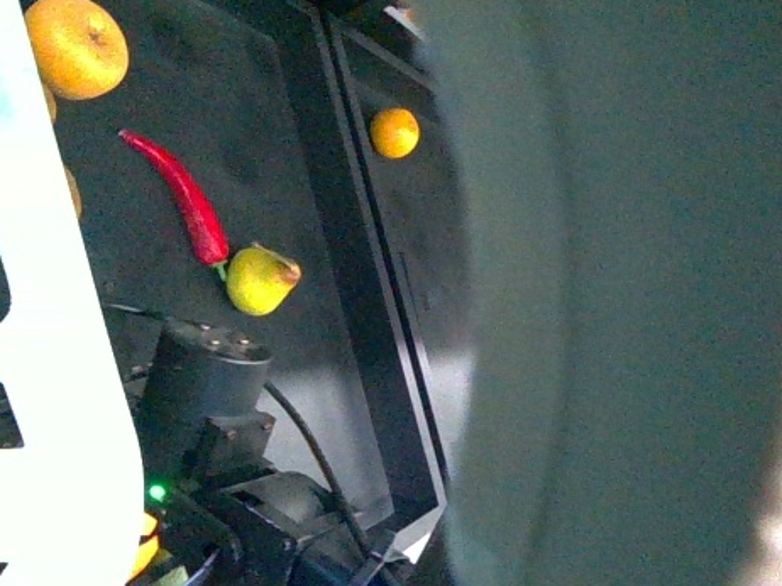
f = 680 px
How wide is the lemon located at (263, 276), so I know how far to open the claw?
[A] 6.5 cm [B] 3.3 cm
[A] 6.5 cm
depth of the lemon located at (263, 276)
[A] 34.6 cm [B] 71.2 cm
[B] 71.2 cm
